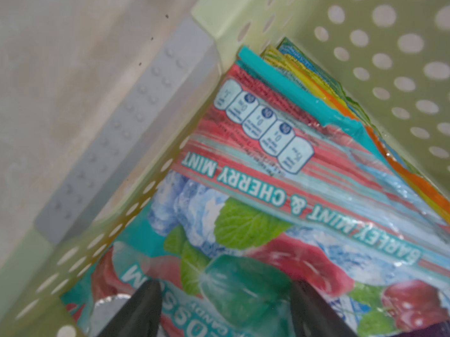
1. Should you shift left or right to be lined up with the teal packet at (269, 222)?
I'm going with right.
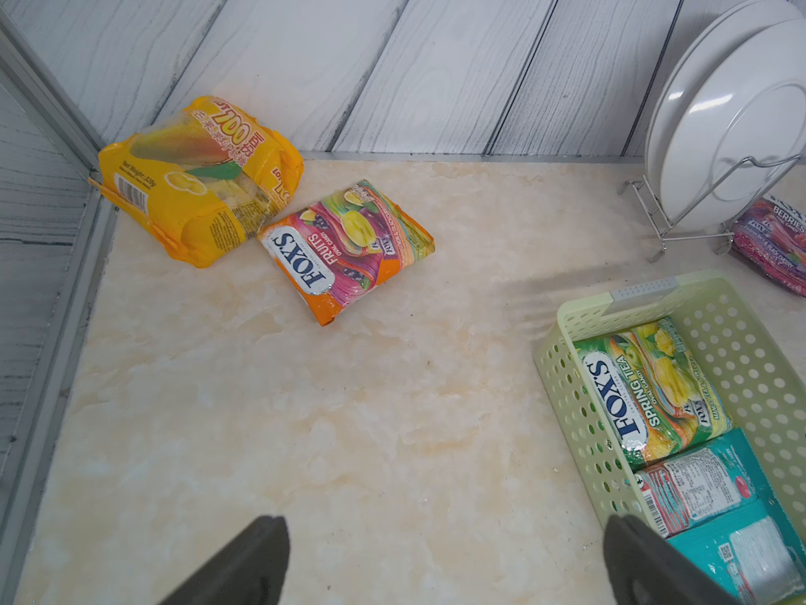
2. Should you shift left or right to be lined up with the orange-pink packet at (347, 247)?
I'm going with left.
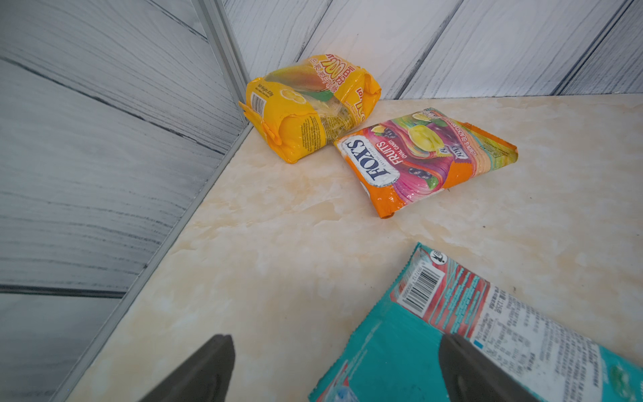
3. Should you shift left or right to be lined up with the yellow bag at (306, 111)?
I'm going with left.
